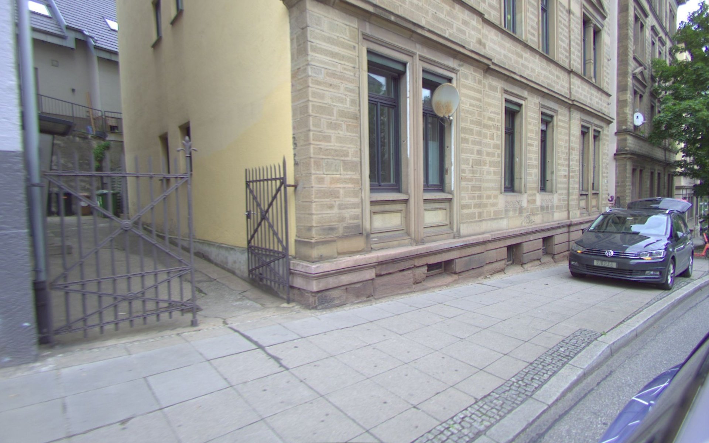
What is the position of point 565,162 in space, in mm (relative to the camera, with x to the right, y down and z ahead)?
(6585, -1594, 11174)

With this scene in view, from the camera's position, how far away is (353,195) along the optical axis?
210 inches

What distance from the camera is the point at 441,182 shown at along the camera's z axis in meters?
7.20

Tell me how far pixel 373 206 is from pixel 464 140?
274cm

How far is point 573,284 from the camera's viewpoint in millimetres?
7471

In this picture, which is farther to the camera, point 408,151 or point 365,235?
point 408,151

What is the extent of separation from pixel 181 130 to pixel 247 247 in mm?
4445

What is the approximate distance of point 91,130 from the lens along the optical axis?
59.3ft

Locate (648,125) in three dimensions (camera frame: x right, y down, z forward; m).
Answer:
(14.91, -4.42, 18.32)

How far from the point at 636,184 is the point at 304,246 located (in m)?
19.3

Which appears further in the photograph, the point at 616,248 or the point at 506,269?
the point at 506,269

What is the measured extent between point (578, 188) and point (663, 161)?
1429 centimetres

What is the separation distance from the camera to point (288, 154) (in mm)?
5270

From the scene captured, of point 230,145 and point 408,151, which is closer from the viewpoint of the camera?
point 408,151

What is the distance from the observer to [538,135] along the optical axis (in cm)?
971

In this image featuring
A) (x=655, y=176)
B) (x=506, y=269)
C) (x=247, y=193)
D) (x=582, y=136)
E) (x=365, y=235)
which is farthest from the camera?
(x=655, y=176)

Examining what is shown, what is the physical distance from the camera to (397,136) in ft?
20.8

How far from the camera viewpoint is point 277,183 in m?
5.37

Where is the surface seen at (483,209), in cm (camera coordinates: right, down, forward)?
(284, -16, 781)

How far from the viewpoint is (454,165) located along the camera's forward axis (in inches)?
280

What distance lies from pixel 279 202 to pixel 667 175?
2677 cm

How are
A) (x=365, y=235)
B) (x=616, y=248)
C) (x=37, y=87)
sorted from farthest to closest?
(x=616, y=248) → (x=365, y=235) → (x=37, y=87)

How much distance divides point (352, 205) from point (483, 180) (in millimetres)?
3782
